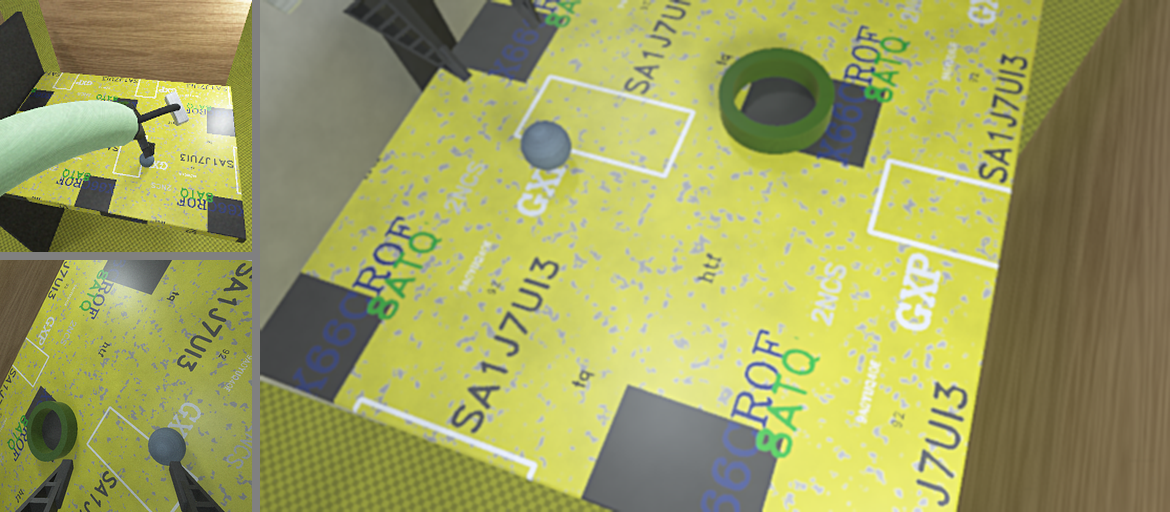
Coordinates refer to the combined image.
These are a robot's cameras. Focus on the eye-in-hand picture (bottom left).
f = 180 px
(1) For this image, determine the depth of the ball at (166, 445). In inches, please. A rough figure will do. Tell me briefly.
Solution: Somewhere near 8 inches.
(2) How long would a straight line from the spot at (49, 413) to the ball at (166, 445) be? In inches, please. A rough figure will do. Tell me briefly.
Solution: Looks like 9 inches.
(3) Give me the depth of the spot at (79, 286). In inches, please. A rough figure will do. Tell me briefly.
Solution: I'd say 14 inches.
